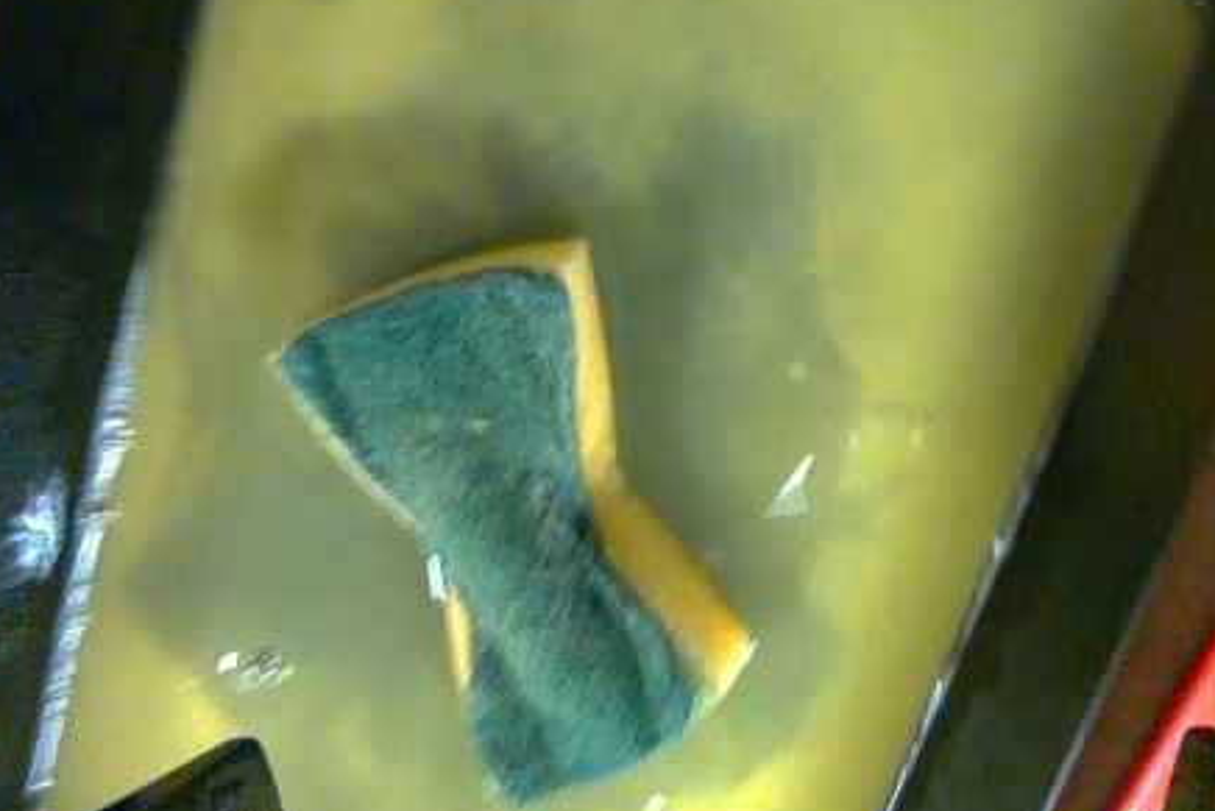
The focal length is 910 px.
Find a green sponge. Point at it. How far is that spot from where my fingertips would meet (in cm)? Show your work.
Where the fingertips would meet: pixel (723, 784), depth: about 9.5 cm
Green sponge: pixel (444, 380), depth: about 14.4 cm
Ahead = object depth - fingertip depth = 14.4 - 9.5 = 4.9 cm
Right of the fingertips: about -4.5 cm
Down from the fingertips: about -4.7 cm
Straight-line distance = sqrt(ahead^2 + right^2 + down^2) = sqrt(4.9^2 + (-4.5)^2 + (-4.7)^2) = 8.1 cm
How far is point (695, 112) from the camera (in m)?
0.166
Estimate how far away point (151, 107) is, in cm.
15.1
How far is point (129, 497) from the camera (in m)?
0.170
